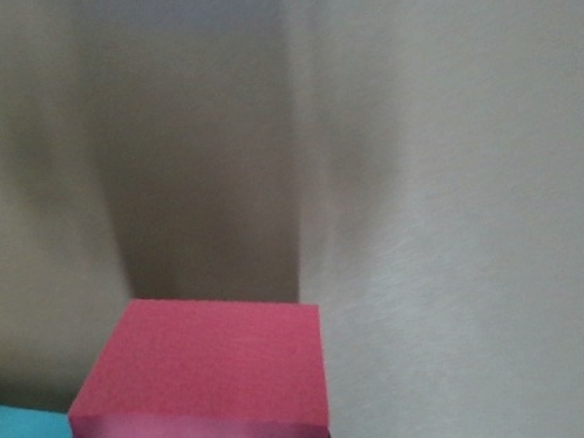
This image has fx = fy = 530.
<question>Where along the depth axis is the red block at pixel (204, 371), counting from the camera?</question>
<answer>Approx. 127 mm.</answer>
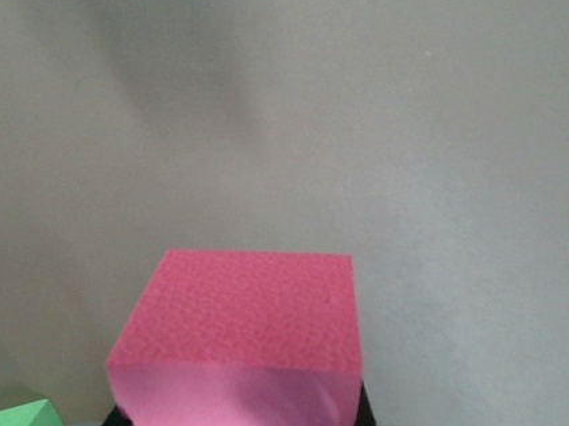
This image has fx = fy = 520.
<question>Where along the depth axis is the spot at pixel (202, 82), counting from the camera?</question>
<answer>Approx. 329 mm.</answer>
